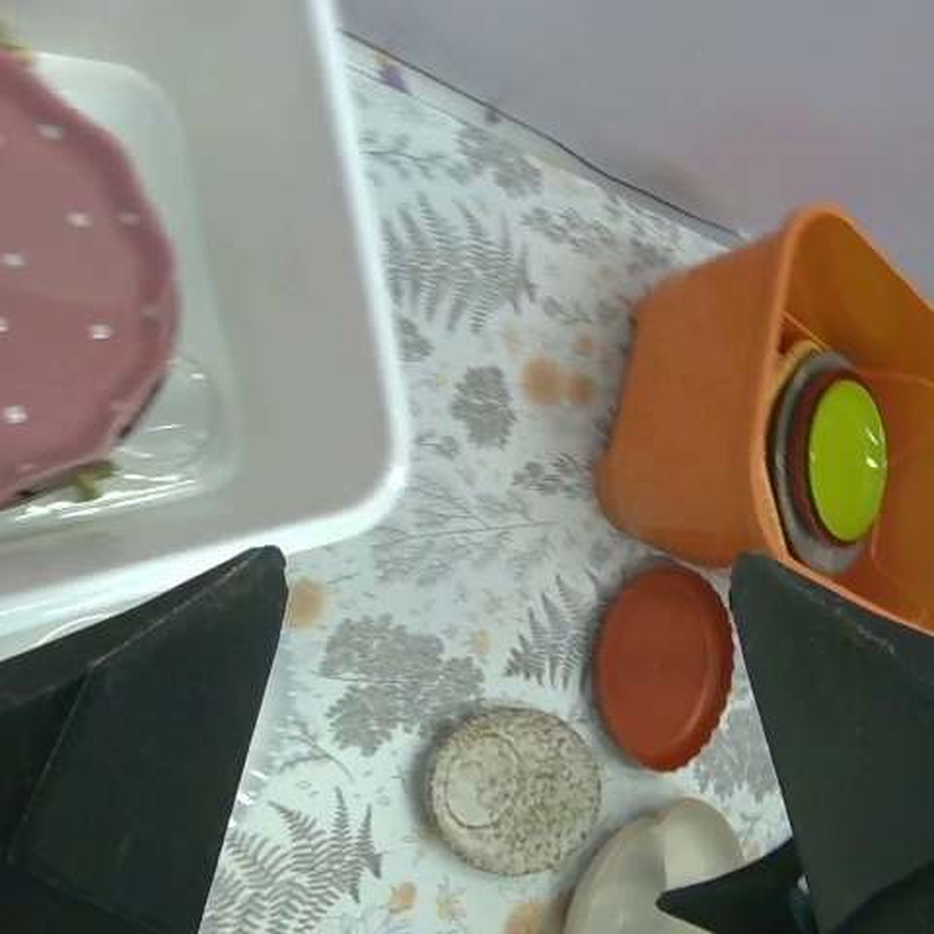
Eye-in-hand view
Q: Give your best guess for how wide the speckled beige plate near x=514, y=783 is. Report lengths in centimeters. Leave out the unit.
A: 12
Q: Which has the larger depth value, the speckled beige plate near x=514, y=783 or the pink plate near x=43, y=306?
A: speckled beige plate
